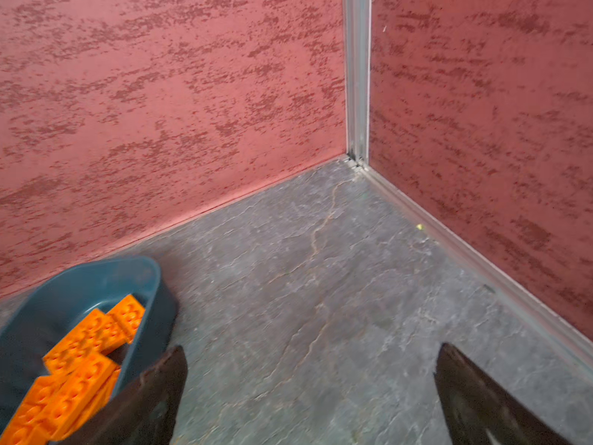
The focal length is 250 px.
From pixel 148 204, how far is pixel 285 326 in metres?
0.314

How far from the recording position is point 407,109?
1.291 feet

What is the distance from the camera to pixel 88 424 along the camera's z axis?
0.067 metres

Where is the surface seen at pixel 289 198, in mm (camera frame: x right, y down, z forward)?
(-11, -40, 453)

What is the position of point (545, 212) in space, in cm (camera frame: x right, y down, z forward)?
(27.3, -1.0, 26.6)

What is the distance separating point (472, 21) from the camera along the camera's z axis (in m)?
0.260

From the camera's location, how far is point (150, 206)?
0.448m

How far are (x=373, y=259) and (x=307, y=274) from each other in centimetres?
9.0

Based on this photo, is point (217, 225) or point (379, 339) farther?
point (217, 225)

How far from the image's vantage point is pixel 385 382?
0.244 meters

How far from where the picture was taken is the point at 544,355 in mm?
233

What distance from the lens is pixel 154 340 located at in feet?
0.912

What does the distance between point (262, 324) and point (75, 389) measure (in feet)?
0.633

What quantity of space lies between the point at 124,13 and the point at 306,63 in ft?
0.819

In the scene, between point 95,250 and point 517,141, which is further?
point 95,250

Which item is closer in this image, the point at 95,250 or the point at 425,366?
the point at 425,366

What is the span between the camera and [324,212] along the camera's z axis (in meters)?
0.414

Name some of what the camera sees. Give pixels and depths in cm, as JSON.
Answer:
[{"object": "orange legos", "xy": [83, 349], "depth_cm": 30.1}, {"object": "teal tub", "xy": [161, 310], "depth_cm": 29.4}]
